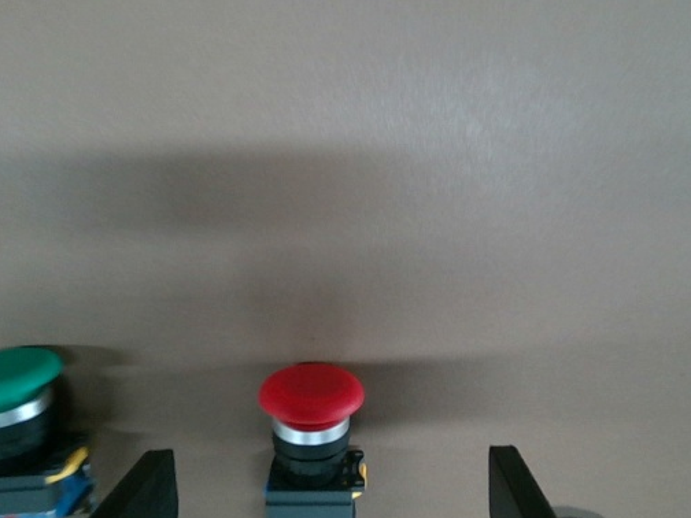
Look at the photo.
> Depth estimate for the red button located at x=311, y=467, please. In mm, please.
192 millimetres.
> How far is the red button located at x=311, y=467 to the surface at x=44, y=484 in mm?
97 millimetres.
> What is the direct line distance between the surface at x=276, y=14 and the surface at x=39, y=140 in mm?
96 millimetres.
